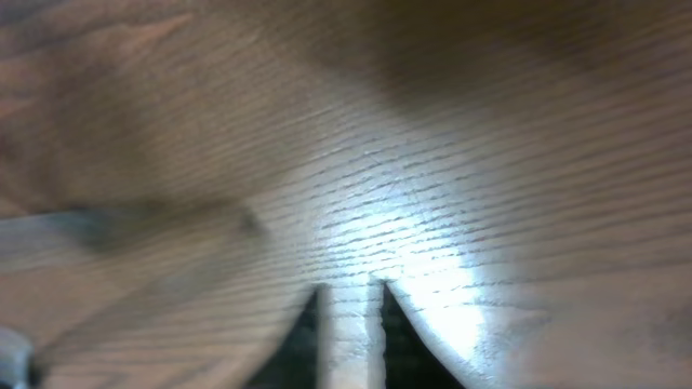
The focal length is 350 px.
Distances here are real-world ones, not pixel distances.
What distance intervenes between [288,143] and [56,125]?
0.130 m

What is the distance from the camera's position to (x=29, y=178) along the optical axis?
202 mm

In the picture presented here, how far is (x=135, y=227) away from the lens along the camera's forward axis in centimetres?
19.7

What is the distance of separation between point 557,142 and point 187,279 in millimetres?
199

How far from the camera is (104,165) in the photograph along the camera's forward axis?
0.187 metres

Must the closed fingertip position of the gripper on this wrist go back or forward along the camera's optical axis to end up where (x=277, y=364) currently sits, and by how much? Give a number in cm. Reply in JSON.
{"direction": "back", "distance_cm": 3.5}

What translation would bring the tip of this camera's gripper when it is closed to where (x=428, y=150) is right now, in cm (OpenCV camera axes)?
(3.6, -5.3, 5.4)

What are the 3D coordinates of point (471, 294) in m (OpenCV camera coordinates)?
(0.062, 0.049, 0.167)

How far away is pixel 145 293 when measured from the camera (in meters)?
0.214

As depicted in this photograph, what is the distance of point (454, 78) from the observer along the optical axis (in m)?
0.137

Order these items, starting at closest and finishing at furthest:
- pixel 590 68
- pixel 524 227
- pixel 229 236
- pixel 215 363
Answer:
pixel 590 68, pixel 524 227, pixel 229 236, pixel 215 363

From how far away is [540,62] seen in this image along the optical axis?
0.129 m

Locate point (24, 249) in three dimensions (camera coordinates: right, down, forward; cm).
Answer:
(-20.5, 3.6, 22.4)

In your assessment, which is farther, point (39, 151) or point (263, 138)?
point (39, 151)

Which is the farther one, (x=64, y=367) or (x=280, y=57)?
(x=64, y=367)

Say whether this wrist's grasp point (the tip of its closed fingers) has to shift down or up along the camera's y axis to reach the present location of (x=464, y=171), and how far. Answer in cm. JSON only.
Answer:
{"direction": "up", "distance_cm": 4.4}

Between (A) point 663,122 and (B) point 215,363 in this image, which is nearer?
(A) point 663,122

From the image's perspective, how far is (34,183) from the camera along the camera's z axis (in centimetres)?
20.2

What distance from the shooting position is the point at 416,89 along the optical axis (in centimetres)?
14.1

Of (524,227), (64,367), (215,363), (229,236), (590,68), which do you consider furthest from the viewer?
(64,367)

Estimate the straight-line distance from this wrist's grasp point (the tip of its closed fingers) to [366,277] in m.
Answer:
0.083

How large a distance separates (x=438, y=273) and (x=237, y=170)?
10.9 centimetres

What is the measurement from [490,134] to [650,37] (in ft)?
0.193

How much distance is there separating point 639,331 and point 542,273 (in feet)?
0.167

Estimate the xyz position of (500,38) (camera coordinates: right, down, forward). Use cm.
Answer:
(5.8, -5.7, 12.9)

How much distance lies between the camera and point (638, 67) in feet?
0.403

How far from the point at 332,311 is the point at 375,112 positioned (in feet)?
0.353
